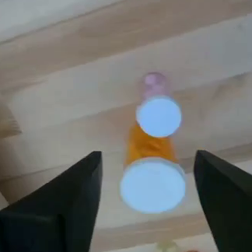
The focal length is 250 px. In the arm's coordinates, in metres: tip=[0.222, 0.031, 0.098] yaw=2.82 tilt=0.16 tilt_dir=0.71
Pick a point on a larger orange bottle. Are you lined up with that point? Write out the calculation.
Larger orange bottle: at (153, 181)
Going straight down, the gripper lands at: (149, 109)
Offset right in the image ≈ 0.006 m
Offset up in the image ≈ -0.049 m
Image right, in the arm's axes = (cos(yaw), sin(yaw)) = (cos(2.82), sin(2.82)) = (-0.949, 0.316)
Image up, in the arm's axes = (-sin(yaw), cos(yaw)) = (-0.316, -0.949)
Move = offset right * image right + offset up * image up = 0.006 * (-0.949, 0.316) + (-0.049) * (-0.316, -0.949) = (0.010, 0.048) m
Goal = tip + move = (0.222, 0.031) + (0.010, 0.048) = (0.232, 0.079) m
Distance to move = sqrt(0.010^2 + 0.048^2) = 0.049 m
Lined up (within 0.02 m)? 0.049 >= 0.02, so no
